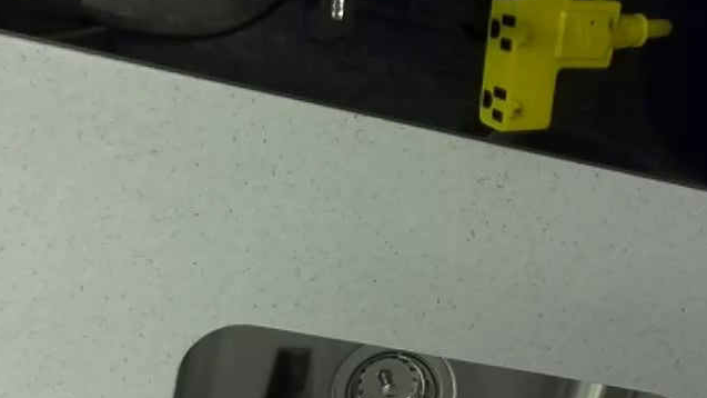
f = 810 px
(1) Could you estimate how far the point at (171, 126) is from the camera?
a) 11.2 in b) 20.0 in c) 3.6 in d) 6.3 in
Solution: b
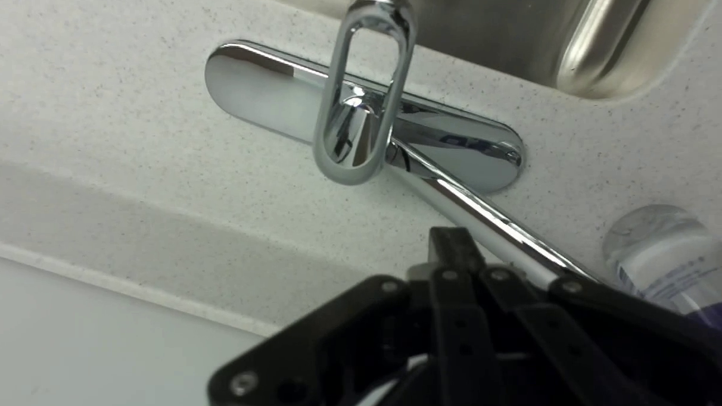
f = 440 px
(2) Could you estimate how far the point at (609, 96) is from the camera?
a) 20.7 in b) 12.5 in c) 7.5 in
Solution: b
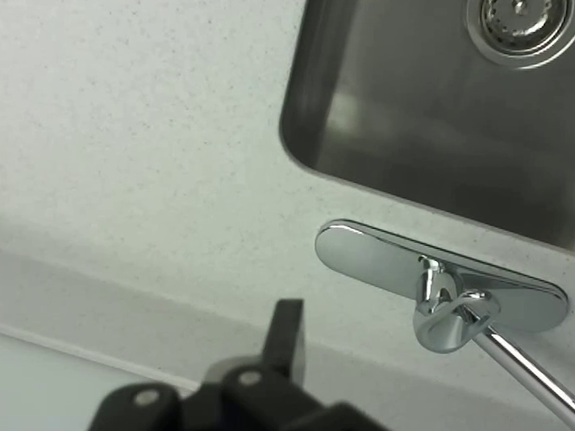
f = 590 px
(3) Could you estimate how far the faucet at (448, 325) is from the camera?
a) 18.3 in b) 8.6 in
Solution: a
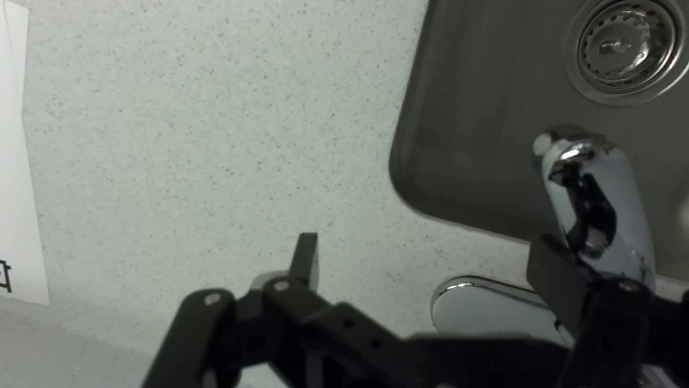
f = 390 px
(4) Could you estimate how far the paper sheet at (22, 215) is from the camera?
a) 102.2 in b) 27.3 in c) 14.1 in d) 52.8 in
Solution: c
